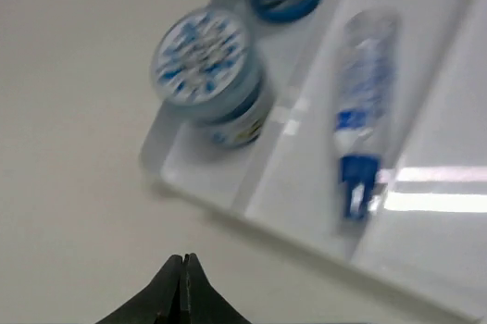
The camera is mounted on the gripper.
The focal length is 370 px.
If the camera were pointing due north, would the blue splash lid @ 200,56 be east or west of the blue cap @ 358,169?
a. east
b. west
b
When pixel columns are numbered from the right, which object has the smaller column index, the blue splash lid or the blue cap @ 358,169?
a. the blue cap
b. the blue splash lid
a
